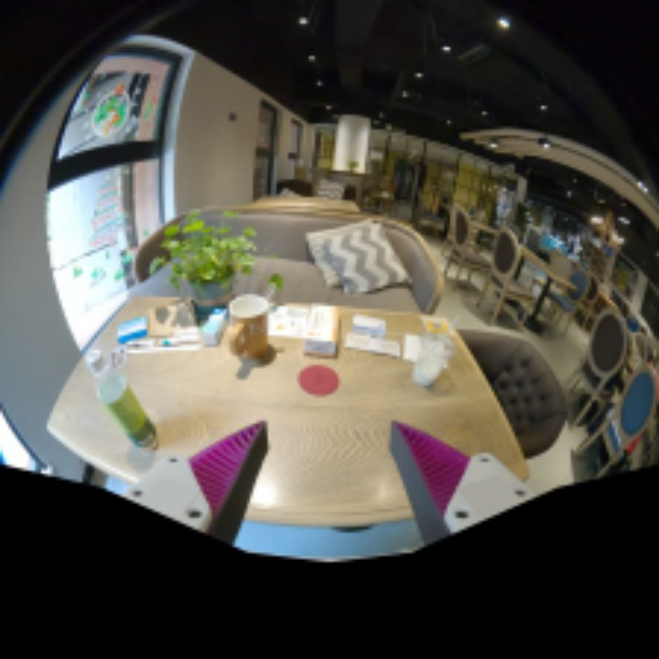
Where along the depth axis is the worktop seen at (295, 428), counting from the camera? 45.4 cm.
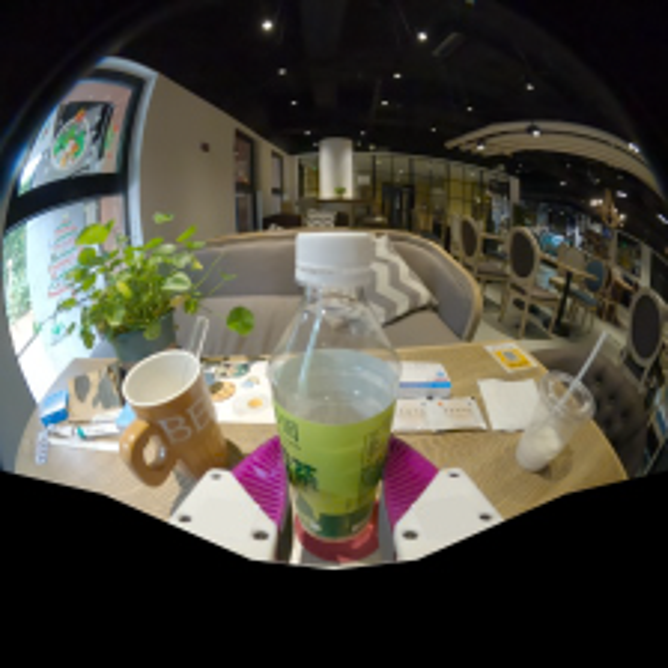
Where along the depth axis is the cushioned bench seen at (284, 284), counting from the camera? 131.8 cm.
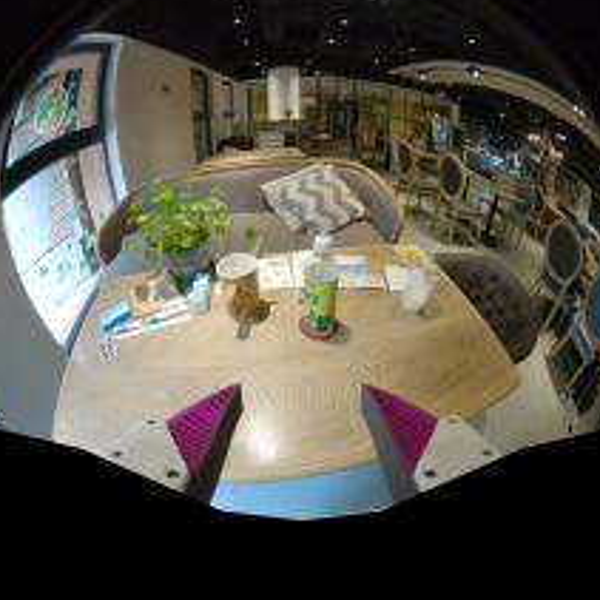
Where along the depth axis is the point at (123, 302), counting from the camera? 56.8 cm.
